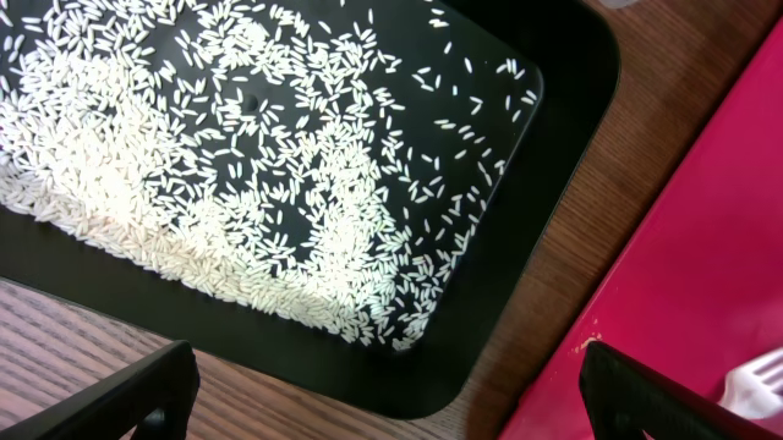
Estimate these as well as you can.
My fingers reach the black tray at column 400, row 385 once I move 0 cm right, 8 cm down and 6 cm forward.
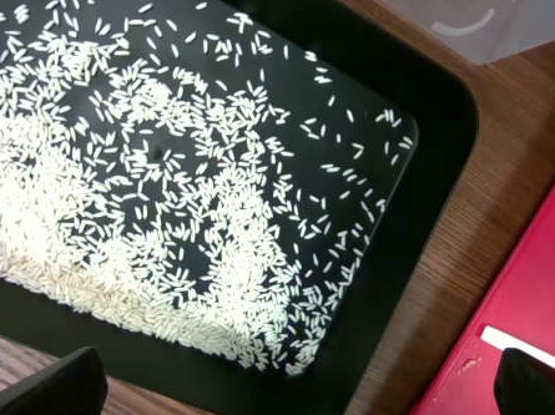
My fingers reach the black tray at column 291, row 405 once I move 1 cm left, 10 cm down and 8 cm forward.
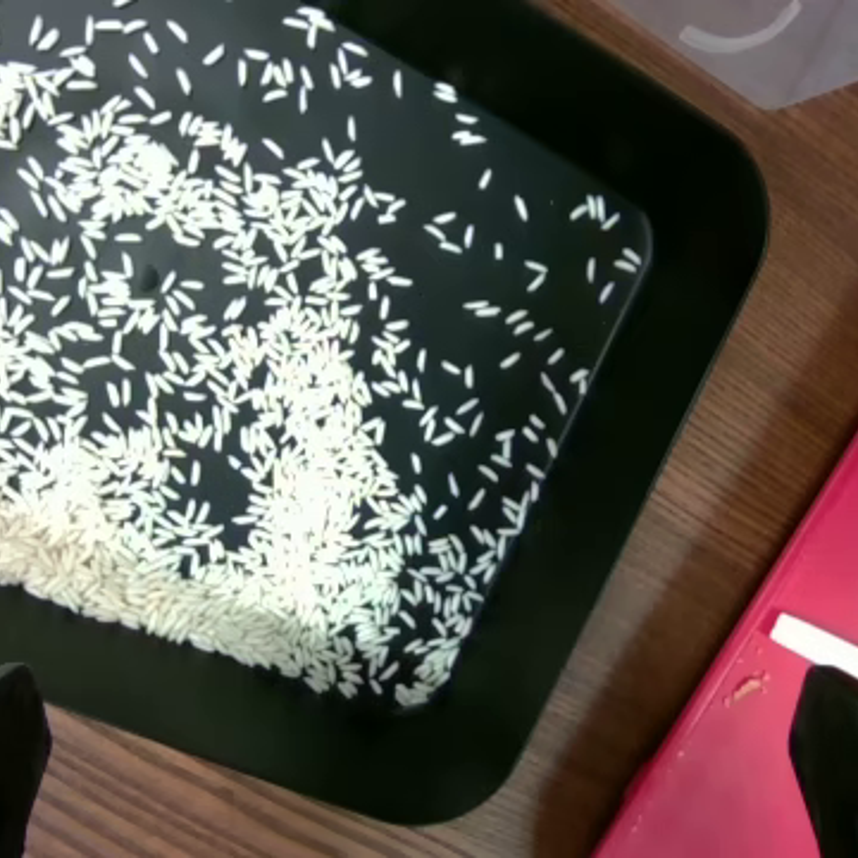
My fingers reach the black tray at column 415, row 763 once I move 0 cm left, 10 cm down and 8 cm forward.
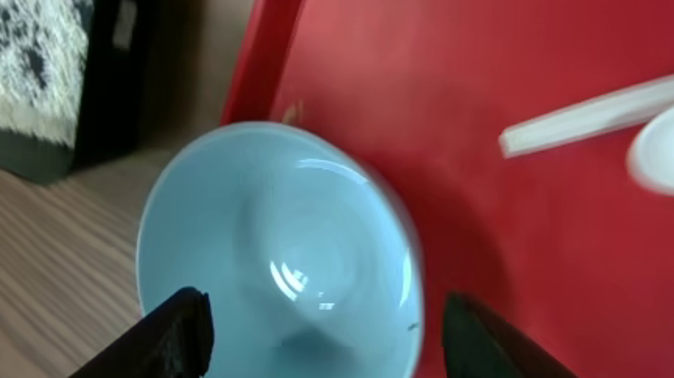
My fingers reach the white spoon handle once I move 10 cm right, 1 cm up and 9 cm forward.
